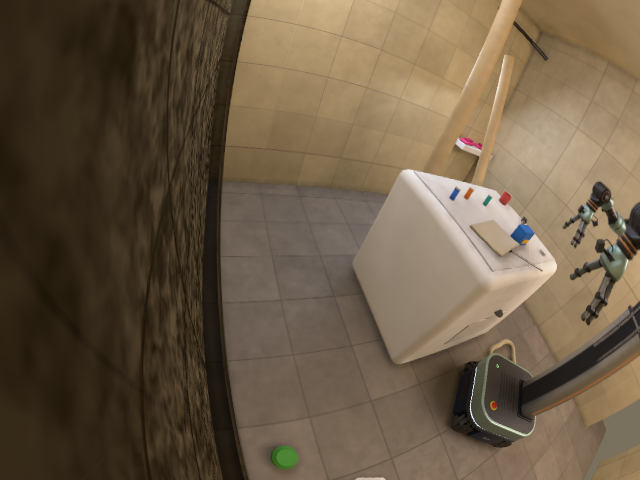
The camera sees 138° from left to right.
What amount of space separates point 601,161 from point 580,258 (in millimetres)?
794

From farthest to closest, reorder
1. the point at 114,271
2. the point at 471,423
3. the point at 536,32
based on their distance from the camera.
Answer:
1. the point at 536,32
2. the point at 471,423
3. the point at 114,271

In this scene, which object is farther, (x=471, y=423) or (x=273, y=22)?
(x=273, y=22)

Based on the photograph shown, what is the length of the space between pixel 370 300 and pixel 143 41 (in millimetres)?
1427

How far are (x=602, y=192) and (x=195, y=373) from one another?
150.2 cm

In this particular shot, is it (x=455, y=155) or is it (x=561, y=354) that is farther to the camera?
(x=455, y=155)

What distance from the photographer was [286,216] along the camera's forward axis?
71.35 inches

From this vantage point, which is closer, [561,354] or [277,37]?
[277,37]

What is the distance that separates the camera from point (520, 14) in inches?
48.19

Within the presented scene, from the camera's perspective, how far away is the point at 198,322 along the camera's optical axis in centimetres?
87.4

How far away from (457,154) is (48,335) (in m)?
2.819

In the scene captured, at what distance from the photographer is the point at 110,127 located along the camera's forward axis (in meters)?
0.125

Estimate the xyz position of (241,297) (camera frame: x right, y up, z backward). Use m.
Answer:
(-0.393, -0.288, -1.272)

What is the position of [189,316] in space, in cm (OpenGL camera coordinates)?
(-33.8, -19.8, -61.4)

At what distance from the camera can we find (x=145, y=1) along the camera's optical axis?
0.109 m

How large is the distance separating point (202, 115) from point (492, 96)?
244.6 cm

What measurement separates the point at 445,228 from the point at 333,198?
1.290 meters

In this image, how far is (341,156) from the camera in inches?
79.85

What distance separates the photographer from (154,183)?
10.51 inches

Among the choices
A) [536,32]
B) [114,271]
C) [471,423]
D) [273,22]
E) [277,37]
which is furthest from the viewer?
[536,32]

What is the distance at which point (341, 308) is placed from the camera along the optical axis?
55.02 inches

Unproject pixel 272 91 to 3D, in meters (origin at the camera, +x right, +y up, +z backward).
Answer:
(-0.305, 0.954, -1.511)

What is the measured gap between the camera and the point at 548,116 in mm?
1549
